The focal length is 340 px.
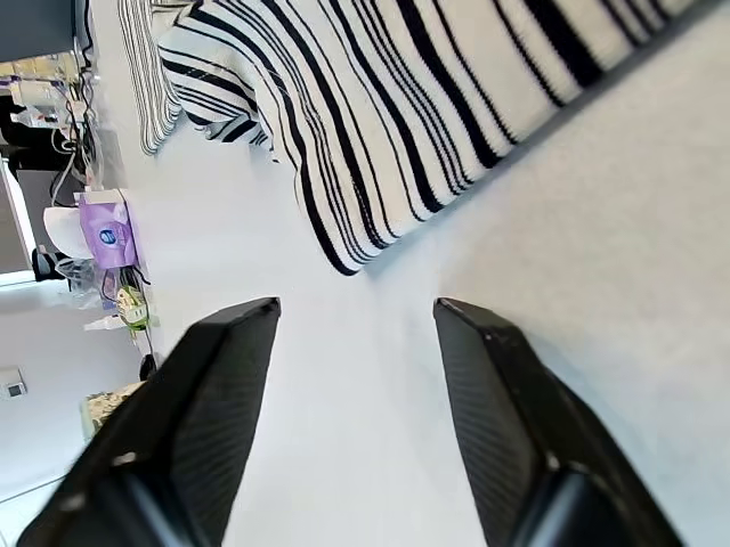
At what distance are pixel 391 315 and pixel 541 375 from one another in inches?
2.69

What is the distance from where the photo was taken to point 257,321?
84mm

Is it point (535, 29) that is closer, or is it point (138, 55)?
point (535, 29)

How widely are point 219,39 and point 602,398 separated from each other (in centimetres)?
18.4

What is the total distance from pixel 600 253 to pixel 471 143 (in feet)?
0.122

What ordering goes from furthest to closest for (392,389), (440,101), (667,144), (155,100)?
(155,100) > (392,389) > (440,101) > (667,144)

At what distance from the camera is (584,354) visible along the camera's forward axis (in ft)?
0.256

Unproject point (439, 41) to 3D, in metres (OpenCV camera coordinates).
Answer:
(0.017, -0.057, 0.079)

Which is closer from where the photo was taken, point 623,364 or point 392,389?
point 623,364

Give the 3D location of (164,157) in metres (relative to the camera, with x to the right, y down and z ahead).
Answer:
(-0.190, -0.127, 0.325)

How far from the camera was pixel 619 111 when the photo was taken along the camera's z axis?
0.064 m

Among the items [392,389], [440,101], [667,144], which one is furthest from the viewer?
[392,389]

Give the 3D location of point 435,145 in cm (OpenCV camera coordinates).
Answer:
(1.7, -3.7, 8.7)

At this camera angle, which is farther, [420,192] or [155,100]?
[155,100]

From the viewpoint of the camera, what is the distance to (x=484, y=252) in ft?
0.297

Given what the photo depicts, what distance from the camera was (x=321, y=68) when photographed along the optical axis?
0.112 meters

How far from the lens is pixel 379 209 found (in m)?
0.104

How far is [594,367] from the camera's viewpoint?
0.077 m

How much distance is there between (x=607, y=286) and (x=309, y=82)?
0.109 meters

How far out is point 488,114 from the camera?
0.076 m

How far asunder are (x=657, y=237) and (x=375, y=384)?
10.4cm

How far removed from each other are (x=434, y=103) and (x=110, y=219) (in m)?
0.726

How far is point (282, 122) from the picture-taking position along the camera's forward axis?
5.30 inches
